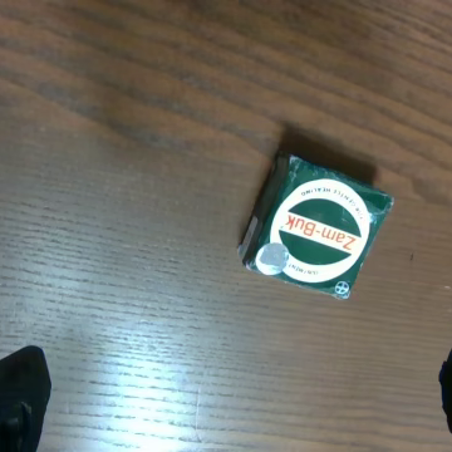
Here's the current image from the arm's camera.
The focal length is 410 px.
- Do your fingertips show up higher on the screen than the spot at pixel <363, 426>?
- Yes
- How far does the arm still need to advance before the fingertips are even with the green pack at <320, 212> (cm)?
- 12.1 centimeters
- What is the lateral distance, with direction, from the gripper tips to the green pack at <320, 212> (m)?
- Right 0.041 meters
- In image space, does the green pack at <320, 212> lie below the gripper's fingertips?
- No
